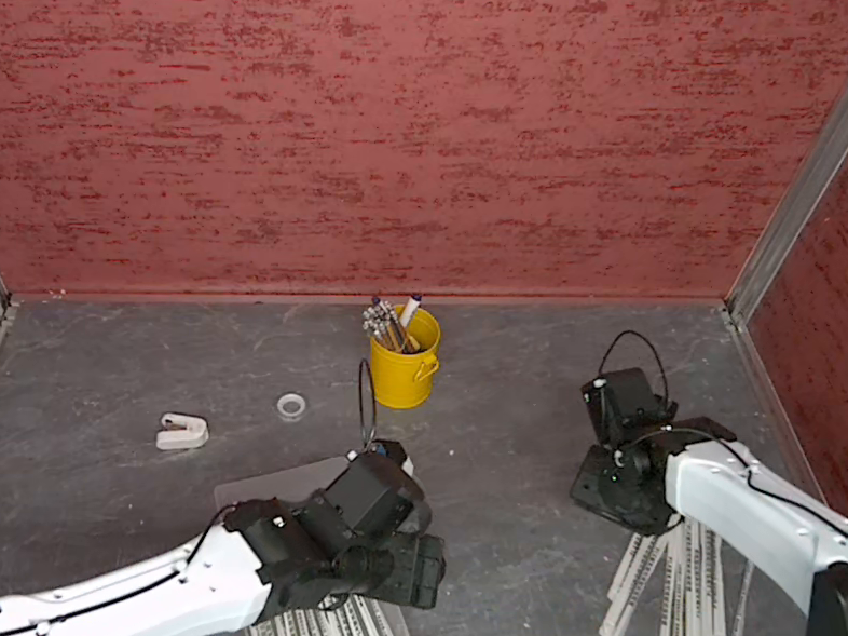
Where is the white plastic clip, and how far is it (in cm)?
(177, 432), 105.4 cm
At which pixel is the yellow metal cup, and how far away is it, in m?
(398, 378), 1.060 m
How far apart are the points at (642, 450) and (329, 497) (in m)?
0.28
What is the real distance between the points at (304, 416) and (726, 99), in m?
0.69
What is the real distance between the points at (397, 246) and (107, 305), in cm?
46.7
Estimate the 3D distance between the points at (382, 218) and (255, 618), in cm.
72.5
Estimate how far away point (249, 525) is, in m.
0.58
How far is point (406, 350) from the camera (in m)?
1.03
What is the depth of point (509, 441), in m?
1.07
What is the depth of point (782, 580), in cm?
53.9
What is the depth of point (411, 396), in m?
1.10
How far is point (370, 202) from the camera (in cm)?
111.9
